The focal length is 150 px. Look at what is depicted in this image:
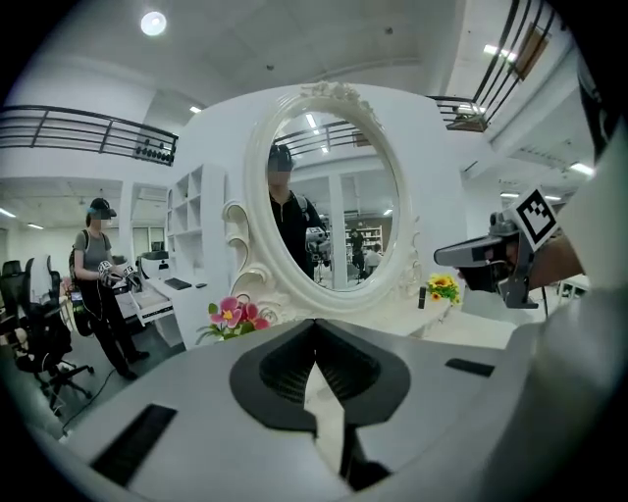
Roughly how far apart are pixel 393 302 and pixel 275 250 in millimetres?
426

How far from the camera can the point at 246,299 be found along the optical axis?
0.891 feet

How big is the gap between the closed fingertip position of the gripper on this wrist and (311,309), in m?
0.234

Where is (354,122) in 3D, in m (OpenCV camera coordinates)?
(0.144, -0.446, 0.415)

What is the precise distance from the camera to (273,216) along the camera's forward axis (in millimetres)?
290

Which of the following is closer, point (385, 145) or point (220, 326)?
point (220, 326)

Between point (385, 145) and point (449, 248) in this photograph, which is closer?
point (449, 248)

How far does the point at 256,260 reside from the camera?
10.79 inches

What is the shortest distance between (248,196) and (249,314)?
0.209 metres

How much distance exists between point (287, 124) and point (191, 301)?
140.8 cm

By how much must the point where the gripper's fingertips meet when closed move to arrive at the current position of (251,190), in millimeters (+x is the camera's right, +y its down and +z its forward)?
(-126, -165, 150)

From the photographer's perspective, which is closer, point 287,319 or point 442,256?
point 442,256

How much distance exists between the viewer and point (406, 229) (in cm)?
47.8

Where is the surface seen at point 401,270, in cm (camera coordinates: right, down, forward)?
(30.2, 7.3, 46.2)

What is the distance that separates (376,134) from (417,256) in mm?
480

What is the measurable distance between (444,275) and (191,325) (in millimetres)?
1750

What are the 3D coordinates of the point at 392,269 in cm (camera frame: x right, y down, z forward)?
(26.3, 6.7, 45.5)

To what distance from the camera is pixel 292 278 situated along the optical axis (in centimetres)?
29.9

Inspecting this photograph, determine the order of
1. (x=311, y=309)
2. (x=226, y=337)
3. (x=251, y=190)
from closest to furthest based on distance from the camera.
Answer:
(x=226, y=337), (x=251, y=190), (x=311, y=309)

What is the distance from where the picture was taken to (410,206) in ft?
1.547

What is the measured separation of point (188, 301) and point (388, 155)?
1614 millimetres

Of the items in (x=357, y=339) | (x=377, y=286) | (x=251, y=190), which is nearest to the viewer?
(x=357, y=339)

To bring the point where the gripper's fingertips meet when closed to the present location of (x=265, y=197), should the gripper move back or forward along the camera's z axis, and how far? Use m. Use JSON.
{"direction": "forward", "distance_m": 0.169}

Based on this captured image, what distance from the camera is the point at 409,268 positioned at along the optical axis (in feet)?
1.604

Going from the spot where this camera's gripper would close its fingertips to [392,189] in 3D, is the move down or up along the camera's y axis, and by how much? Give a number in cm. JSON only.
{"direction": "up", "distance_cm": 27.4}

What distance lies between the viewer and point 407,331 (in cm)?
33.1

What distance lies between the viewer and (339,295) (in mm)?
356
